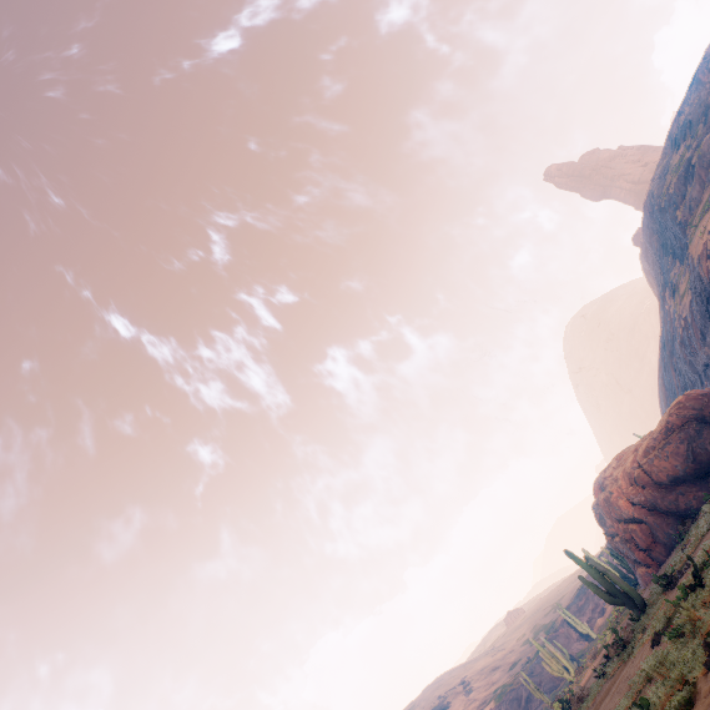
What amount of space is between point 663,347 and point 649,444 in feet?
158

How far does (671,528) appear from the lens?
770 inches

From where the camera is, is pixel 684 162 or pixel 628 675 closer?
pixel 628 675

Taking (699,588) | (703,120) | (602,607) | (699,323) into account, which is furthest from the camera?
(602,607)

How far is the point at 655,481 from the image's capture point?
20330mm

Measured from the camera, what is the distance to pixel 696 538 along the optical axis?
12516 mm

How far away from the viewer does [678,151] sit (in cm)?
5477

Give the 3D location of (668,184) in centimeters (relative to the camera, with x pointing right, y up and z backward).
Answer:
(4349, 2353, -5427)

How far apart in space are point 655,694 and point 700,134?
6245cm

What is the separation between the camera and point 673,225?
50.9m

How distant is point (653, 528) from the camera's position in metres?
20.4

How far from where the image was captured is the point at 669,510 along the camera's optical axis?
1993cm

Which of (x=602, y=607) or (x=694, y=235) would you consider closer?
(x=694, y=235)

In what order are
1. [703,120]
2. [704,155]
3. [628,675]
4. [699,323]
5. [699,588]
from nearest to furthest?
[699,588] → [628,675] → [699,323] → [704,155] → [703,120]

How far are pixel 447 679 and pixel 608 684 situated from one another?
7338 centimetres

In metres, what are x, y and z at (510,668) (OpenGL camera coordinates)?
(22.84, -45.63, -56.43)

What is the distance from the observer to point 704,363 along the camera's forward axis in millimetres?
38391

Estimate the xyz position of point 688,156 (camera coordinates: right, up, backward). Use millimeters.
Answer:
(40464, 23910, -47468)

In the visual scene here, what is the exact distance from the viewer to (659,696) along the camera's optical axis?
18.7 ft

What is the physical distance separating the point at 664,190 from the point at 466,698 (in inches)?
3125

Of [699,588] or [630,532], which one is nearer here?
[699,588]

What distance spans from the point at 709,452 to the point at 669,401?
47.4 metres

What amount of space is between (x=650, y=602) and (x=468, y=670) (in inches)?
2794
